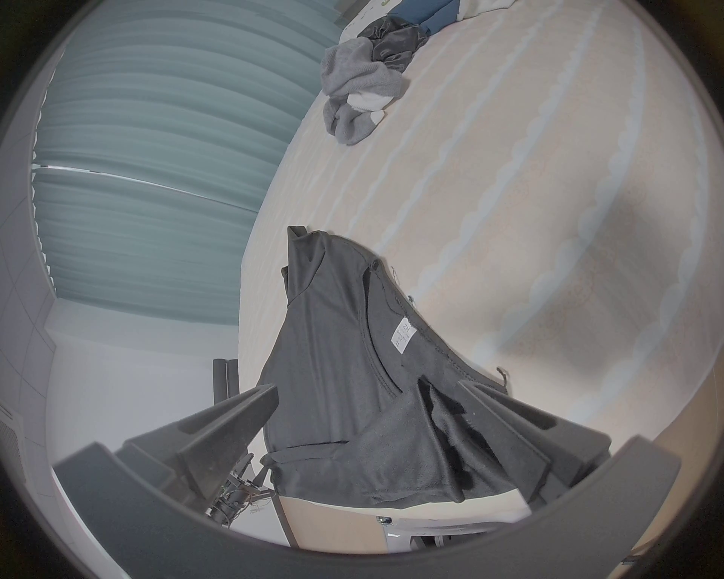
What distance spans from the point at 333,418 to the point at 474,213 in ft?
0.932

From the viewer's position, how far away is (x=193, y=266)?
1.507 metres

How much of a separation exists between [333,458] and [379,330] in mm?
193

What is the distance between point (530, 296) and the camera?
108 mm

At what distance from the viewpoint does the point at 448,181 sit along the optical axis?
167mm

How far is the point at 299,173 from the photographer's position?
21.65 inches

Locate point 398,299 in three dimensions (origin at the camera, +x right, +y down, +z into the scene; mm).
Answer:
(36, 10, 192)

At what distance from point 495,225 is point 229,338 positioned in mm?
2858

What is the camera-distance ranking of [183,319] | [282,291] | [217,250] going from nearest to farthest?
[282,291], [217,250], [183,319]

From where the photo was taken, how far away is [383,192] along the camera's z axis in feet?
0.776

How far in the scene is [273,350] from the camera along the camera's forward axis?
17.48 inches

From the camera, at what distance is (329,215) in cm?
33.6

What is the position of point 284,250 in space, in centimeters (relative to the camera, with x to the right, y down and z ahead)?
(-20.7, -10.5, 50.0)

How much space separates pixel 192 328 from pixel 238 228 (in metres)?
1.526

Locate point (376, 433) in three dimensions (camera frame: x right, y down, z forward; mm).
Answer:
(14, 141, 165)

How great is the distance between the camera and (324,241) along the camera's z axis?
12.02 inches

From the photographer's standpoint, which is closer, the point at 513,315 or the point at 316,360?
the point at 513,315

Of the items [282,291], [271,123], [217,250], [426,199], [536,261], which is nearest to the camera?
[536,261]

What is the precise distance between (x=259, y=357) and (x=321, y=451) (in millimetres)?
418

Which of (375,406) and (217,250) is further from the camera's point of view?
(217,250)

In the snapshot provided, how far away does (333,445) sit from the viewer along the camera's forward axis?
0.715ft

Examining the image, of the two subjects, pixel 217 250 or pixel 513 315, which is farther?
pixel 217 250

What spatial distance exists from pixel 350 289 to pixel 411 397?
147mm
